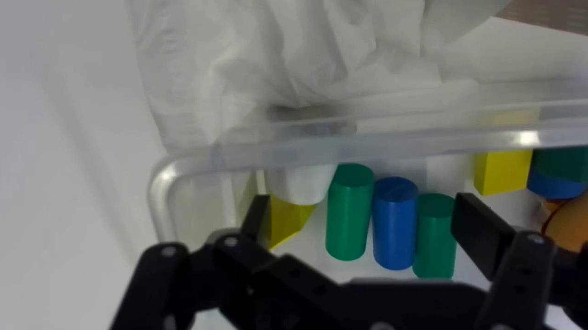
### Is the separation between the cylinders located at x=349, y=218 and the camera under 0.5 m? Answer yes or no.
Yes.

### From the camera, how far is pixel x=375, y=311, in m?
0.074 m.

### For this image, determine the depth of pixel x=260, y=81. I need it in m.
0.197 m.

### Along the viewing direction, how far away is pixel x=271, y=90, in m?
0.199 m.

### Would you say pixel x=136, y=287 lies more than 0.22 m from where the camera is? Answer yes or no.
No.

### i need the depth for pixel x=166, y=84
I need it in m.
0.199 m.

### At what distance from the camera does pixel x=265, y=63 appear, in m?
0.191 m.

